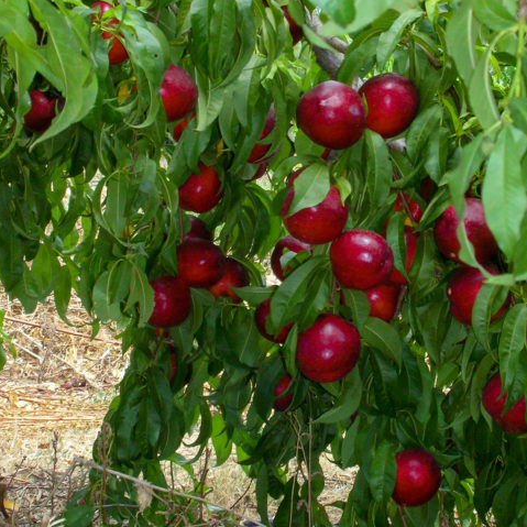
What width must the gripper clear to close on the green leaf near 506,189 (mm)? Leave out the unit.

34

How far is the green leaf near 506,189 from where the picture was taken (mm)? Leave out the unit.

984

